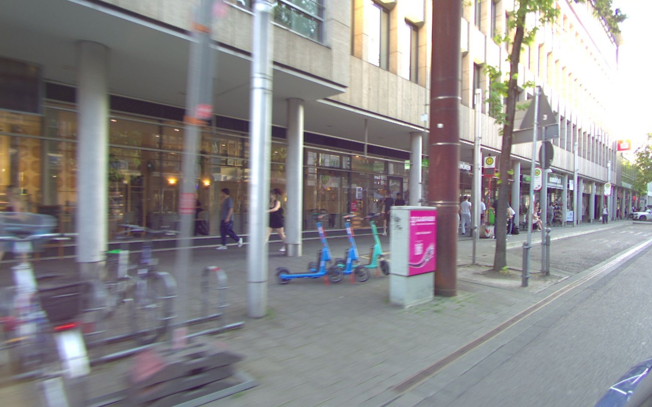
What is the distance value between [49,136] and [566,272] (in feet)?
39.0

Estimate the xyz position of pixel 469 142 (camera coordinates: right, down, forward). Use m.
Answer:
(5.99, -2.47, 15.55)

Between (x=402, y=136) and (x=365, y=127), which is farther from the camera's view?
(x=402, y=136)

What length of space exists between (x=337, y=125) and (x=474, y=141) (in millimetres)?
6542

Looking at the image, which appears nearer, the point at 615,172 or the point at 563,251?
the point at 563,251

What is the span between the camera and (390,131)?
1358 centimetres

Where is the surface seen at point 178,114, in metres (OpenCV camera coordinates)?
(-4.12, -2.40, 10.35)

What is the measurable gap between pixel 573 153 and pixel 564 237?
479 inches

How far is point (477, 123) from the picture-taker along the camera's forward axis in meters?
15.1

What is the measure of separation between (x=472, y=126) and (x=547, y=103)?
8.73 meters

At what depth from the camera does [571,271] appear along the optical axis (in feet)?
27.7

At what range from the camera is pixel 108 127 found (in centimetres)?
1134

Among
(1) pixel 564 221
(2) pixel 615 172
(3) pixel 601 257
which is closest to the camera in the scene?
(3) pixel 601 257

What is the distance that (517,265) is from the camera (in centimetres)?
829

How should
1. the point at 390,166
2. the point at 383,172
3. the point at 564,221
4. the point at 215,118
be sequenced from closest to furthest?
the point at 215,118 → the point at 383,172 → the point at 390,166 → the point at 564,221

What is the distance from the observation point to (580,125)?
93.0ft

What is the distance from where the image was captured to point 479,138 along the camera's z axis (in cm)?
1495

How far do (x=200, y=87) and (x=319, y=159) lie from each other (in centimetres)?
1392

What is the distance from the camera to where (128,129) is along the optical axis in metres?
11.6

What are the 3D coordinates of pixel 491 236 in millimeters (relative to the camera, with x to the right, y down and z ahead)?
(7004, 1344, 15698)

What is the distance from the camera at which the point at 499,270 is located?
805 centimetres

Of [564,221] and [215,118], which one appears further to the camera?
[564,221]

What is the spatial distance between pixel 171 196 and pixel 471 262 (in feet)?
38.1
